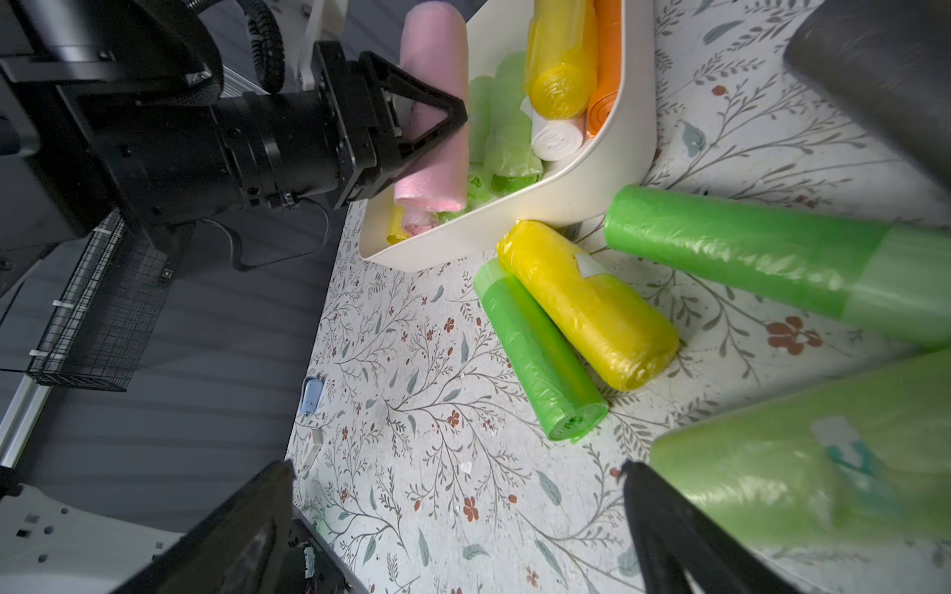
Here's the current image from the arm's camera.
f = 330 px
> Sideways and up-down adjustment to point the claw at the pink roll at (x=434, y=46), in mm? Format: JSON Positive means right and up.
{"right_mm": -21, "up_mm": 128}
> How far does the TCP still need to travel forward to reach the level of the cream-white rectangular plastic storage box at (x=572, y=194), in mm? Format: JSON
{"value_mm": 176}
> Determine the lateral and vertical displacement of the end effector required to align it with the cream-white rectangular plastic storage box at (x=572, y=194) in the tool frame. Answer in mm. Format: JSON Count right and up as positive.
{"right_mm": 77, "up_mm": 40}
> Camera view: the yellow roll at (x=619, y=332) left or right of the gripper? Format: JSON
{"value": "right"}
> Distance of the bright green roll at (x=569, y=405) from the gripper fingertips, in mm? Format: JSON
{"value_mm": 130}
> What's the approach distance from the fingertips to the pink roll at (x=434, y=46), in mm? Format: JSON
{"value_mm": 223}
